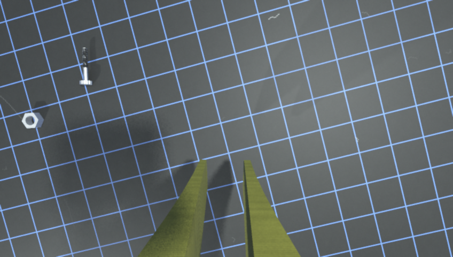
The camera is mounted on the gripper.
In the direction the gripper is pointing, how far off is the nut at (29,120)?
3.8 centimeters
how much do i slide the jaws over and up or down so they're lined up on the bolt at (85,69)
left by 8.9 centimeters, up by 4.4 centimeters
Say whether the point at (210,100) is less than 3 centimeters from the pincer tips. Reply YES or NO.
NO
Identify whether the nut at (29,120) is left or right of the gripper in the image.
left
Are your fingers closer to the point at (62,70) or the point at (84,198)?
the point at (84,198)
After going 10 centimeters forward, am I still short of the bolt at (85,69)? Reply YES or NO.
NO
